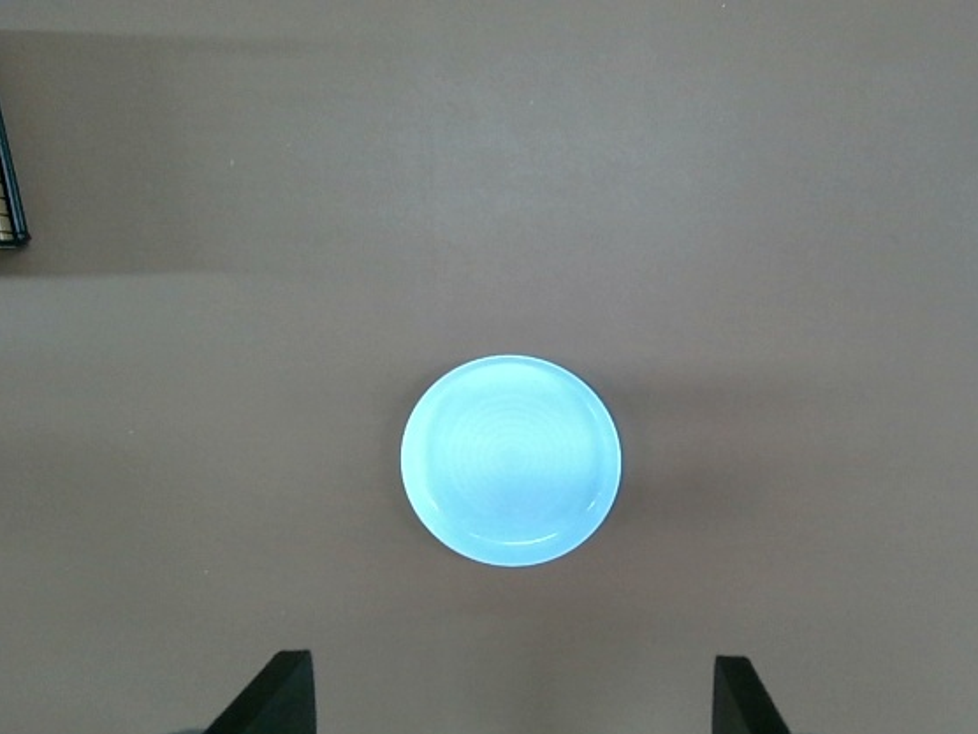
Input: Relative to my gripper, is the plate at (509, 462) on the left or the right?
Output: Left.
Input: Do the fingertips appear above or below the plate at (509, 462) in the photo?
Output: Below.
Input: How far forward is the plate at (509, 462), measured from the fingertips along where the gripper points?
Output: 43 centimetres.
